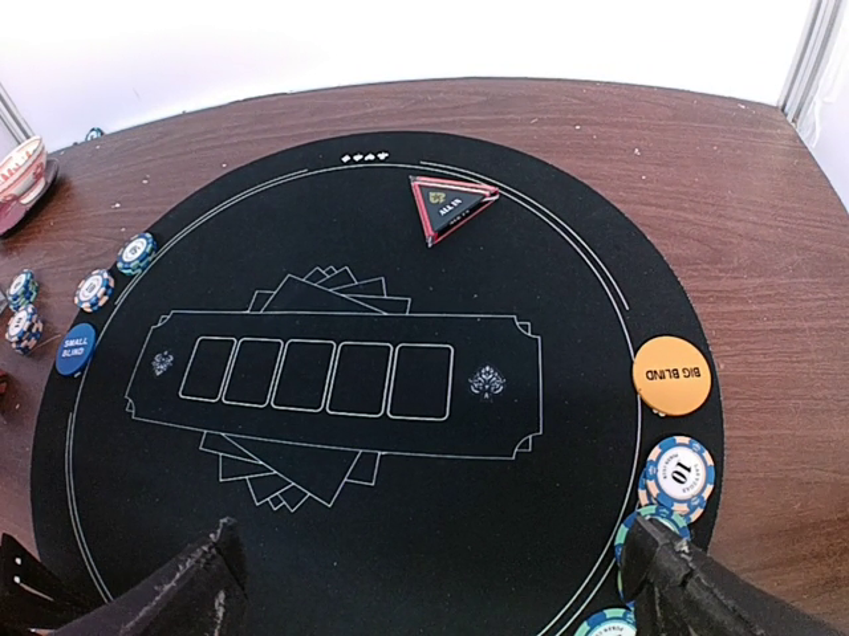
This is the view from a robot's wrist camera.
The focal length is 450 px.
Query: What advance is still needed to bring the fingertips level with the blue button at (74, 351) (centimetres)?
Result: About 18.7cm.
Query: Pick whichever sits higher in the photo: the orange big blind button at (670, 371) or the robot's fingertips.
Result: The orange big blind button at (670, 371).
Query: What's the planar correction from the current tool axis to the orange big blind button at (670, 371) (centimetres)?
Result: Right by 13.3cm, then down by 3.4cm.
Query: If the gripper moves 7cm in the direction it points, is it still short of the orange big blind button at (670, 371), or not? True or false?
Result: True.
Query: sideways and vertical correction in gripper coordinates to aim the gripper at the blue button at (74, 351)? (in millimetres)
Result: Left by 292mm, then down by 55mm.
